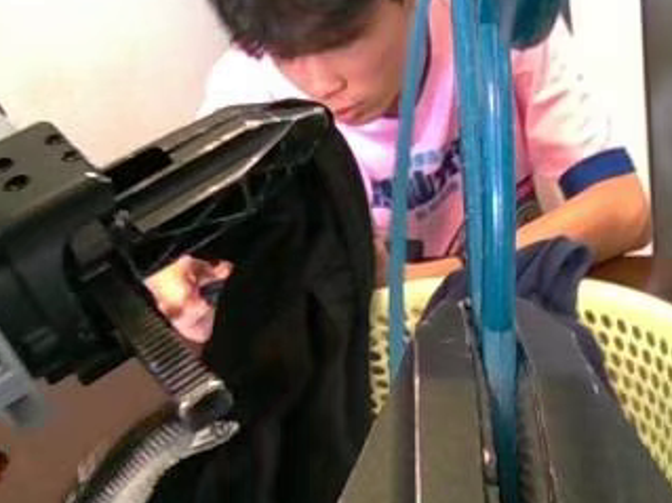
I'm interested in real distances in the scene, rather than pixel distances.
**Question:** Give me the direct distance from the spot at (548, 417) to the spot at (369, 104). Roughly is fine. Answer in a sentence.
**Answer:** distance from the spot at (548, 417) to the spot at (369, 104) is roughly 71 centimeters

**Question:** The spot at (369, 104) — depth? Roughly is fine. Answer in a sentence.
**Answer:** In camera coordinates, the spot at (369, 104) has a depth of 77 centimeters.

**Question:** I want to know how far the spot at (390, 424) is from the spot at (342, 26). Roughly is fine. Answer in a sentence.
**Answer:** From the spot at (390, 424) to the spot at (342, 26) it is 65 centimeters.

**Question:** Relative to the camera, is the spot at (504, 409) farther off than the spot at (620, 346)? Answer yes or no.
**Answer:** no

**Question:** How much more remote from the camera is the spot at (342, 26) than the spot at (548, 417)? Roughly is fine. Answer in a sentence.
**Answer:** In this image, the spot at (342, 26) is behind the spot at (548, 417) by roughly 62 centimeters.

**Question:** How far does the camera sit from the spot at (390, 424)? Roughly is fine. Answer in a sentence.
**Answer:** The spot at (390, 424) appears at a camera distance of 8 centimeters.

